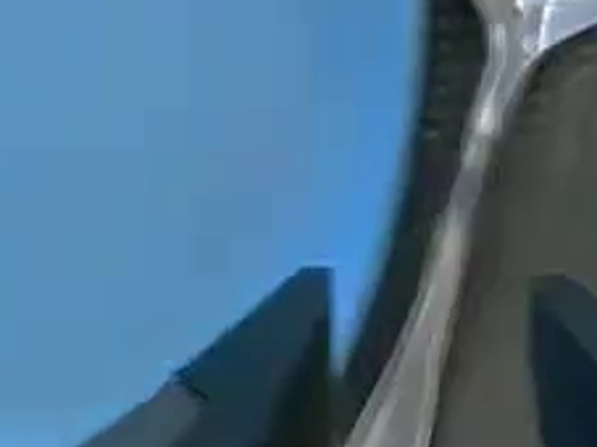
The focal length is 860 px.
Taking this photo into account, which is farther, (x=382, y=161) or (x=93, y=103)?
(x=93, y=103)

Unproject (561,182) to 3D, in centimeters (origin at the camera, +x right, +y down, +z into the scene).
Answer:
(4.0, -0.6, 12.6)

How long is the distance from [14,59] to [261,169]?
65mm

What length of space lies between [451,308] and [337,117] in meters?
0.036

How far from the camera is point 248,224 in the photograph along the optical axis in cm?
15.5

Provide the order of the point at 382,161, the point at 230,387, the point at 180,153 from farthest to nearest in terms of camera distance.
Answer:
the point at 180,153 > the point at 382,161 > the point at 230,387

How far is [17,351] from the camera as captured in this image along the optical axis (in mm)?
201

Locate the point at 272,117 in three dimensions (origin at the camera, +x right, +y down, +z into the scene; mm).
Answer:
(-4, -18, 146)

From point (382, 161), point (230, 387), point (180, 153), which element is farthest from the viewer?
point (180, 153)

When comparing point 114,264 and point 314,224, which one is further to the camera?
point 114,264

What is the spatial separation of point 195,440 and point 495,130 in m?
0.078

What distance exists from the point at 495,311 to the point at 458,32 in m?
0.045

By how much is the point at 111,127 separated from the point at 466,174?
74 millimetres

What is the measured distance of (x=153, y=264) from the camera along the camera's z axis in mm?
172

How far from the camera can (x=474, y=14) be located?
121 millimetres

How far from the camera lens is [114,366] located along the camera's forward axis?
7.27 inches

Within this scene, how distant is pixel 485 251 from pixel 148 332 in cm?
7.6

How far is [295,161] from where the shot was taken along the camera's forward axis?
144 mm

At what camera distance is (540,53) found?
0.391ft

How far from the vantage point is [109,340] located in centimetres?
18.4

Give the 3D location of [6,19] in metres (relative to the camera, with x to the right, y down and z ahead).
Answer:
(-0.060, -0.042, 0.178)

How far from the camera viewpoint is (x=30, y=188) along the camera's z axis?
0.611 ft
